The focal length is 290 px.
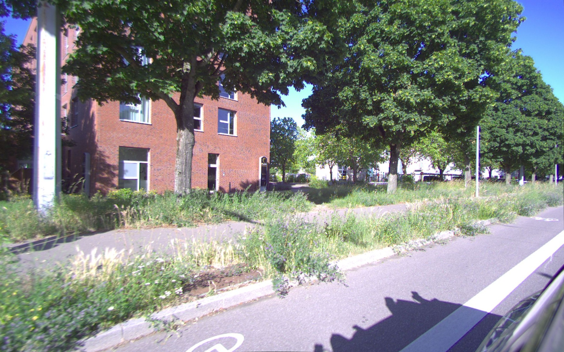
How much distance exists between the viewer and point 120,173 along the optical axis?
19.0 m

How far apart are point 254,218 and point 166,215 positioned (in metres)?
2.19

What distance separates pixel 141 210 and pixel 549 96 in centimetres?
3640

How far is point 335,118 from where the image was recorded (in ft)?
61.6

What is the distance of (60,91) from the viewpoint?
640 cm

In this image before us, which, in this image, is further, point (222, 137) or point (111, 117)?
point (222, 137)

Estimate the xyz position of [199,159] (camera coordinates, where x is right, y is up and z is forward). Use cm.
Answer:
(-618, 102, 2281)

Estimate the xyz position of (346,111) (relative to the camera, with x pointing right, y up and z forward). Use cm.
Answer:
(331, 286, 1420)

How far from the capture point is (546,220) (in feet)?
31.3

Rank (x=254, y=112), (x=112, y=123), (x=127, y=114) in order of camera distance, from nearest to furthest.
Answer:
(x=112, y=123) < (x=127, y=114) < (x=254, y=112)

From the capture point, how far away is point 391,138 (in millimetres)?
14730

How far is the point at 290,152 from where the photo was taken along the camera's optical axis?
43072 mm

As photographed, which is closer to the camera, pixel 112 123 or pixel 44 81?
pixel 44 81

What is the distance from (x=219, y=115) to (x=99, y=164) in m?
12.6

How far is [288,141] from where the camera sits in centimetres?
4382

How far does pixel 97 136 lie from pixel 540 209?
22519mm

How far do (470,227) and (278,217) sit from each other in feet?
16.1

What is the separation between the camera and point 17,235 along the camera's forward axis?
5054 millimetres

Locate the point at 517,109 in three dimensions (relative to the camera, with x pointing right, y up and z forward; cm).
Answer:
(2281, 575, 2777)

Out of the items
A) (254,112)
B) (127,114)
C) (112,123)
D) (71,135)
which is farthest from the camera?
(254,112)

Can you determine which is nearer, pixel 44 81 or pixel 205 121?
pixel 44 81

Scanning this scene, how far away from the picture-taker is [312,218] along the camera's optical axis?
8098mm

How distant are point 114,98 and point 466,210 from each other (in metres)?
11.4
